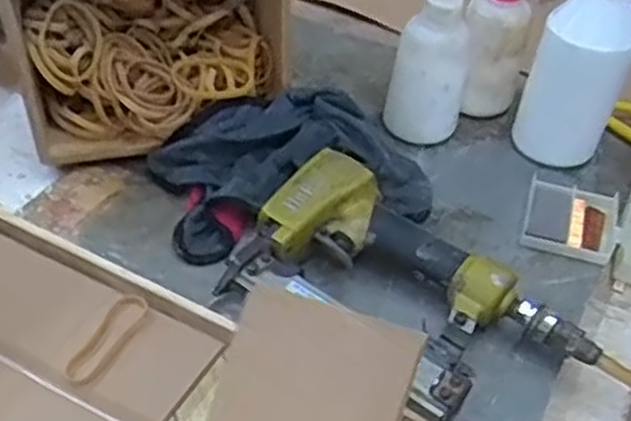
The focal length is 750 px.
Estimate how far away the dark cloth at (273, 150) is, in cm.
56.5
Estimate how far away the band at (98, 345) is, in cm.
46.8
